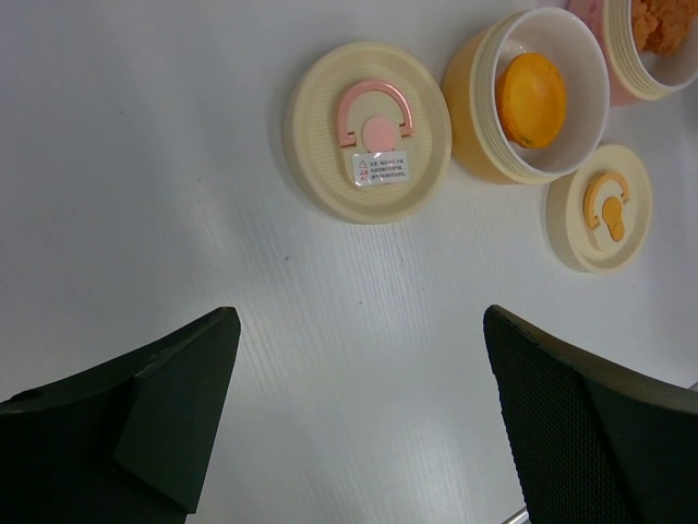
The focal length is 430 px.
Query: Please tell me the depth of the yellow bowl at column 470, row 122 as seen from the camera. Answer in mm. A rough figure will do. Reply in plain English.
Result: The depth is 280 mm.
Query: Please tell me the depth of the pink bowl at column 618, row 69 as seen from the camera. Answer in mm. A rough figure will do. Reply in plain English.
Result: The depth is 322 mm.
Query: Please tell me the depth of the surface at column 192, row 397 as seen from the camera. Answer in mm. A rough figure will do. Reply in plain English.
Result: The depth is 111 mm.
Query: Please tell me the depth of the surface at column 392, row 118 as seen from the camera. Answer in mm. A rough figure will do. Reply in plain English.
Result: The depth is 279 mm.
Query: Please tell me the depth of the surface at column 279, row 450 as seen from the camera. Answer in mm. A rough figure will do. Reply in plain English.
Result: The depth is 290 mm.
Query: Please tell me the depth of the orange handle at column 593, row 195 as seen from the camera. Answer in mm. A rough figure will do. Reply in plain English.
Result: The depth is 361 mm.
Query: Estimate depth: the surface at column 399, row 445. Answer in mm. A rough figure will do. Reply in plain English.
Result: Looks like 331 mm.
